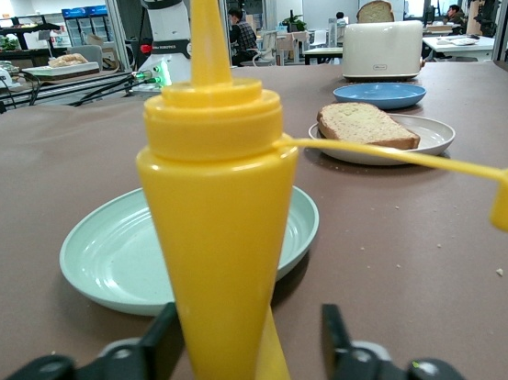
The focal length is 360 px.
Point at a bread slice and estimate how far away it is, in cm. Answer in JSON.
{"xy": [374, 10], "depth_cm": 112.3}
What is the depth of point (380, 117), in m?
0.537
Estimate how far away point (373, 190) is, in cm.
38.6
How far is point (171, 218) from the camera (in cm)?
9.2
